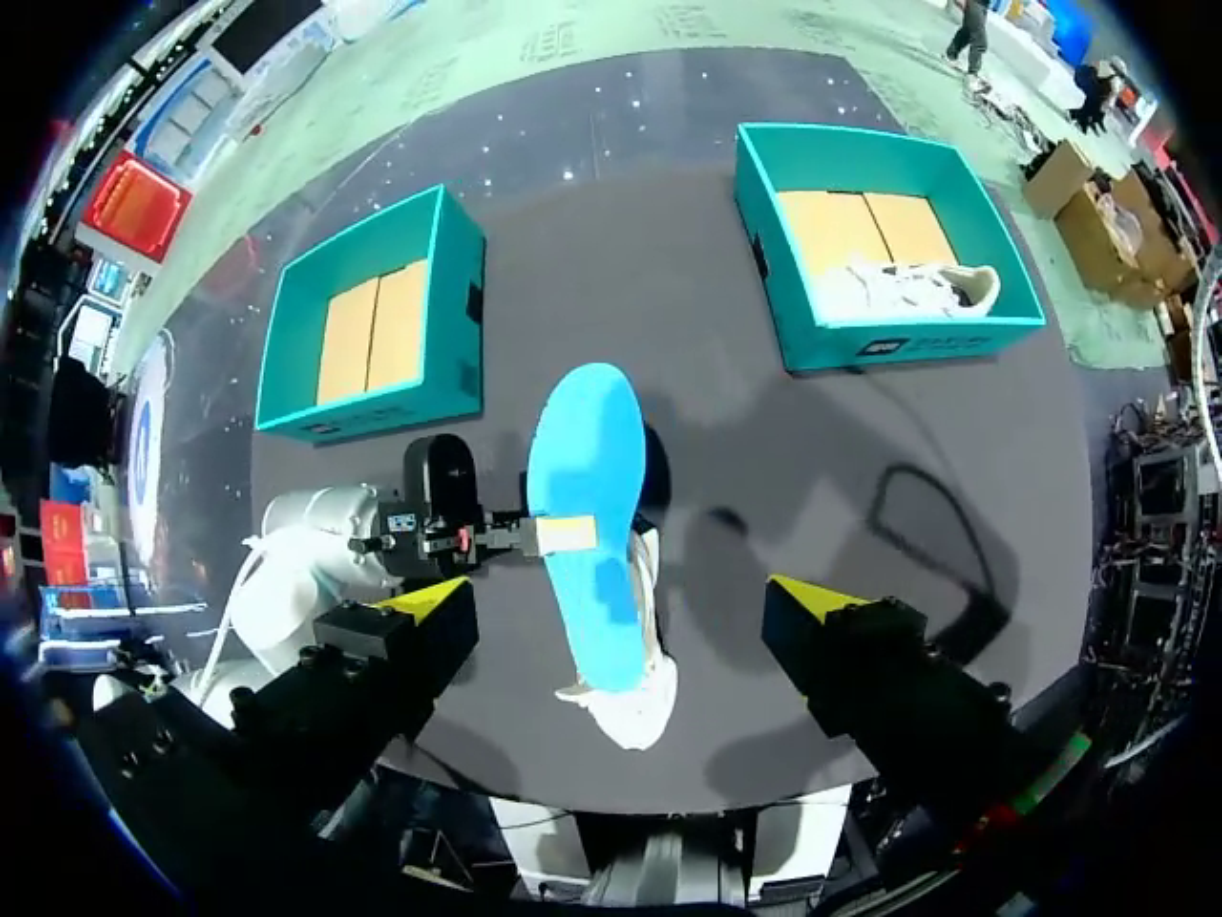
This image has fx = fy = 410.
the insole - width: 6.5 cm.
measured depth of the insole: 28.3 cm.
